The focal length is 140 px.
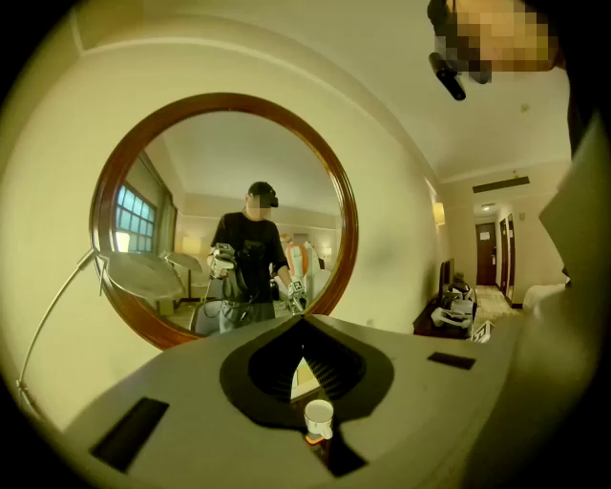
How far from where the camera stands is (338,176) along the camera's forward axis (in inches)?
19.89

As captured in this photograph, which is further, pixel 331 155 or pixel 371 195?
pixel 371 195

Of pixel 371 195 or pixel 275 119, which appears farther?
pixel 371 195

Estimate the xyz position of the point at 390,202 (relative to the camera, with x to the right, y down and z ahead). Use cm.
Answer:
(53.7, -23.1, 75.7)

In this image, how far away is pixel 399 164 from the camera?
0.937 m

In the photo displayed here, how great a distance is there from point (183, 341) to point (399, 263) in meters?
1.021

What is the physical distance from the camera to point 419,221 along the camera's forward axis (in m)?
1.070

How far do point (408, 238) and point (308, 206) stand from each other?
852mm

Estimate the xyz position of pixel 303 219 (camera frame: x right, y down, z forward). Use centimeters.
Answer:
(0.9, -6.8, 42.9)

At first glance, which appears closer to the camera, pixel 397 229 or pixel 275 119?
pixel 275 119

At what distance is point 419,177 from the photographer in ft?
4.160

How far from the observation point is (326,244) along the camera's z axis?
1.548ft

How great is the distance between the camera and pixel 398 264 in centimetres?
76.3

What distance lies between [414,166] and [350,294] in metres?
1.631

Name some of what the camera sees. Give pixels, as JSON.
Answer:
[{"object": "orange tray", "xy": [312, 440]}, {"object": "white cup", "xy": [318, 416]}]

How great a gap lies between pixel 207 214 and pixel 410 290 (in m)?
1.261

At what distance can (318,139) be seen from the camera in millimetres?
459

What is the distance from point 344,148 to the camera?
0.571m
